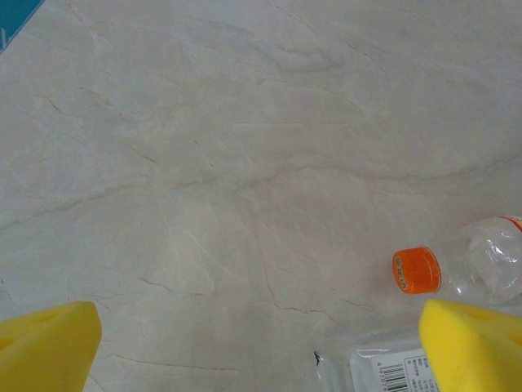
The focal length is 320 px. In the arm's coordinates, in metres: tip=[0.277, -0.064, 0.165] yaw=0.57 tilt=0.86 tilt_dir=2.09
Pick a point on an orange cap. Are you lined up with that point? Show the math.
Orange cap: at (416, 265)
Spot straight below the gripper: (246, 327)
Error right in the image ≈ 0.110 m
Error up in the image ≈ 0.035 m
Image right, in the arm's axes = (cos(yaw), sin(yaw)) = (cos(0.57), sin(0.57)) = (0.842, 0.540)
Image up, in the arm's axes = (-sin(yaw), cos(yaw)) = (-0.540, 0.842)
Move = error right * image right + error up * image up = 0.110 * (0.842, 0.540) + 0.035 * (-0.540, 0.842) = (0.074, 0.089) m
Target = tip + move = (0.277, -0.064) + (0.074, 0.089) = (0.351, 0.025) m
Length of the move = sqrt(0.074^2 + 0.089^2) = 0.116 m
Lined up (within 0.02 m)? 0.116 >= 0.02, so no
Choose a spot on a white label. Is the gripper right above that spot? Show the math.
White label: at (401, 371)
Spot straight below the gripper: (246, 327)
Error right in the image ≈ 0.085 m
Error up in the image ≈ -0.025 m
Image right, in the arm's axes = (cos(yaw), sin(yaw)) = (cos(0.57), sin(0.57)) = (0.842, 0.540)
Image up, in the arm's axes = (-sin(yaw), cos(yaw)) = (-0.540, 0.842)
Move = error right * image right + error up * image up = 0.085 * (0.842, 0.540) + (-0.025) * (-0.540, 0.842) = (0.085, 0.025) m
Target = tip + move = (0.277, -0.064) + (0.085, 0.025) = (0.362, -0.039) m
Length of the move = sqrt(0.085^2 + 0.025^2) = 0.089 m
Lined up (within 0.02 m)? 0.089 >= 0.02, so no
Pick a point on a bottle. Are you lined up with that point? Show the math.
Bottle: at (474, 265)
Spot straight below the gripper: (246, 327)
Error right in the image ≈ 0.147 m
Error up in the image ≈ 0.034 m
Image right, in the arm's axes = (cos(yaw), sin(yaw)) = (cos(0.57), sin(0.57)) = (0.842, 0.540)
Image up, in the arm's axes = (-sin(yaw), cos(yaw)) = (-0.540, 0.842)
Move = error right * image right + error up * image up = 0.147 * (0.842, 0.540) + 0.034 * (-0.540, 0.842) = (0.105, 0.108) m
Target = tip + move = (0.277, -0.064) + (0.105, 0.108) = (0.382, 0.044) m
Length of the move = sqrt(0.105^2 + 0.108^2) = 0.151 m
Lined up (within 0.02 m)? 0.151 >= 0.02, so no
